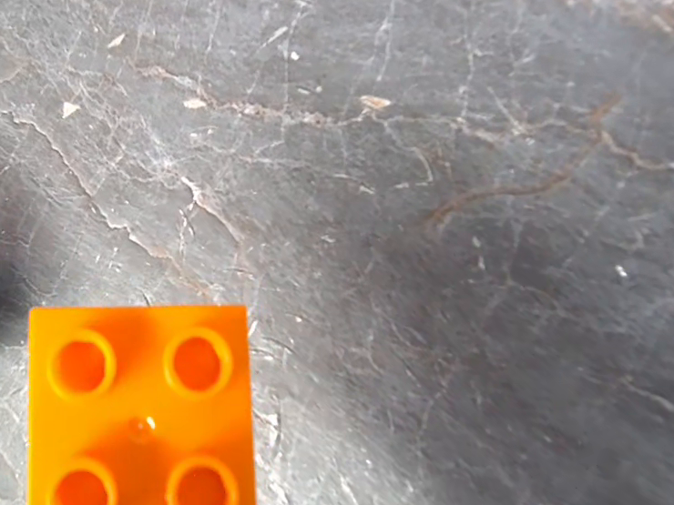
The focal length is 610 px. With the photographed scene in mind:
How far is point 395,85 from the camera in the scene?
0.531ft

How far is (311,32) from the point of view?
0.165m

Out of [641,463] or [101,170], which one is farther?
[101,170]

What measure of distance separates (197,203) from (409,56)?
2.46 inches

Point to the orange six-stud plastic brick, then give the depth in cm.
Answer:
[138,427], 8.3 cm

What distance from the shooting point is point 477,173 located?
6.22 inches

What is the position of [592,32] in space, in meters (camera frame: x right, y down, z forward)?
(0.051, -0.045, 0.157)

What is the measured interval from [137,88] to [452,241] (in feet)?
0.305

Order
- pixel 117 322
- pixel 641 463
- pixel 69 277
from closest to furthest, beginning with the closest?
pixel 117 322
pixel 641 463
pixel 69 277

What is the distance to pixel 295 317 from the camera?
6.35 inches

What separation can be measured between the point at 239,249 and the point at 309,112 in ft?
0.124

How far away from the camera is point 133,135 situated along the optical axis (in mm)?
171

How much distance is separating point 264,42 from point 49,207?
3.08 inches

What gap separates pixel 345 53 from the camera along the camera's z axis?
16.4 centimetres

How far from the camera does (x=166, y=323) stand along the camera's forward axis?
8.7 cm

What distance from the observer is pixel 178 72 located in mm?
170

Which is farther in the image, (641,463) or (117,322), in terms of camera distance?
(641,463)

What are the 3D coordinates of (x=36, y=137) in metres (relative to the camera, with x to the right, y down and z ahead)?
(-0.093, -0.034, 0.175)
